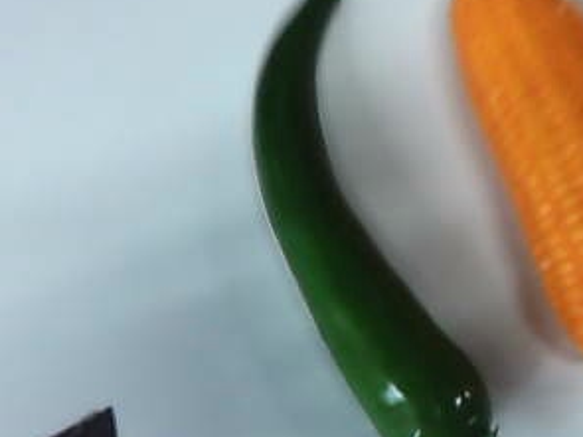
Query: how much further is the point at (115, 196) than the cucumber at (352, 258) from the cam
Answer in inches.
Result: 2.2
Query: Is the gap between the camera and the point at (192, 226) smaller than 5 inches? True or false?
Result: False
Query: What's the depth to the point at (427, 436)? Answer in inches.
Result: 8.8
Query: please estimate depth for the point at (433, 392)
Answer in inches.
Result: 8.8
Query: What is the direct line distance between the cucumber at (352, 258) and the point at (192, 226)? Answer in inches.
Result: 2.7
